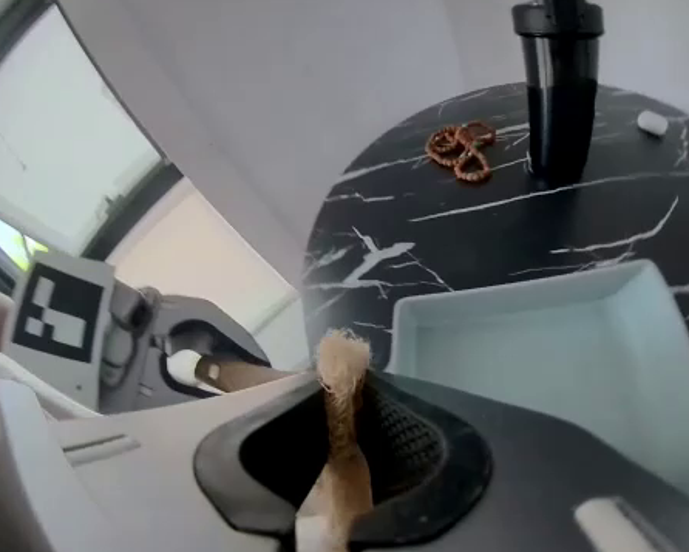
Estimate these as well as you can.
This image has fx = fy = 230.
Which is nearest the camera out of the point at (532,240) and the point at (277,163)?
the point at (532,240)

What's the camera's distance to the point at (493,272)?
18.9 cm

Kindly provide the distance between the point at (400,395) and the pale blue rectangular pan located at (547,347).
13.9 cm

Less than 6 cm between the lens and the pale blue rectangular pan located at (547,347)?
no

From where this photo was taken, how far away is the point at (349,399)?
9.0 cm

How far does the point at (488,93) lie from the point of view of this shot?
39.9 cm

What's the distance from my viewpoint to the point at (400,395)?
7.6 cm

